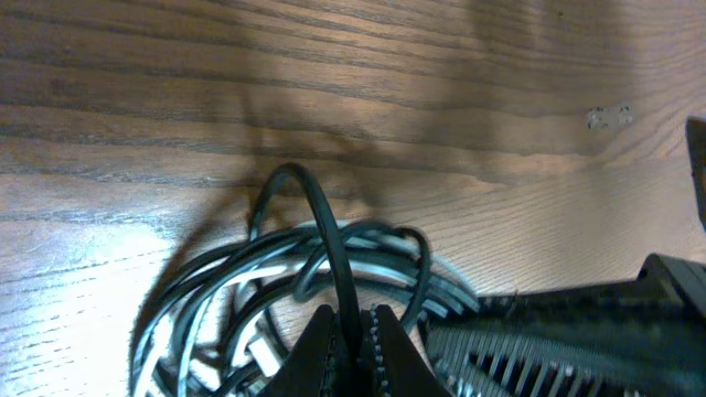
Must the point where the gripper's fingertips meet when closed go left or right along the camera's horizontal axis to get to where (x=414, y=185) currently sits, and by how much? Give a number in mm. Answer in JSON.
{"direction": "right", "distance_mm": 34}

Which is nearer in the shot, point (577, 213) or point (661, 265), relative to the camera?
point (661, 265)

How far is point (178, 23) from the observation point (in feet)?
0.402

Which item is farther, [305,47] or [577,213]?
[577,213]

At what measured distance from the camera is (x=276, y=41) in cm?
14.2

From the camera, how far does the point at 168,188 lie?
5.21 inches

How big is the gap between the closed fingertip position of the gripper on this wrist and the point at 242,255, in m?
0.065

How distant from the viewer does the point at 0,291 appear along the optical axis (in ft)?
0.370

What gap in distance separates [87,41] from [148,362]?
11.5 cm

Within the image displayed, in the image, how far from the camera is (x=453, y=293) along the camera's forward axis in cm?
13.5

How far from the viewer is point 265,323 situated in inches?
6.15

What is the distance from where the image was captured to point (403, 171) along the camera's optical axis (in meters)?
0.193

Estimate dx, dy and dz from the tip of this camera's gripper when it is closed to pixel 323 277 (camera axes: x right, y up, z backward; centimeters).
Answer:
(-1.3, 0.0, -5.8)

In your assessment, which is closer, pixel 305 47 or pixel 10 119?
pixel 10 119

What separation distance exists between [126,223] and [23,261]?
0.030 m

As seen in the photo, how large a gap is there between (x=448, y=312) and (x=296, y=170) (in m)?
0.081

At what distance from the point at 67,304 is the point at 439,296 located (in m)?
0.132

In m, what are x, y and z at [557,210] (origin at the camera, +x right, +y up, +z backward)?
(0.166, -0.009, -0.293)

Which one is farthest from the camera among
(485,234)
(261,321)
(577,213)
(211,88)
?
(577,213)

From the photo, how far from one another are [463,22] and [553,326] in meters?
0.159

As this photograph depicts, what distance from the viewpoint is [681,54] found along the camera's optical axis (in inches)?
14.15

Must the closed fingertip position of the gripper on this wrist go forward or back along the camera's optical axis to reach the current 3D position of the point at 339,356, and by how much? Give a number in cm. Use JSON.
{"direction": "back", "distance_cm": 1.7}

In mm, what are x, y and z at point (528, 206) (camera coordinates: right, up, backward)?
(131, -6, -269)

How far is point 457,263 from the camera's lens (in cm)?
23.6

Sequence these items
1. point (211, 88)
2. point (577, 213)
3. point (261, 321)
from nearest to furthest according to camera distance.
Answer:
point (211, 88) → point (261, 321) → point (577, 213)

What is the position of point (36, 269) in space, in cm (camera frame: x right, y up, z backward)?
(-10.4, -2.3, -11.6)

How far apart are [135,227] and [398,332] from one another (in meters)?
0.106
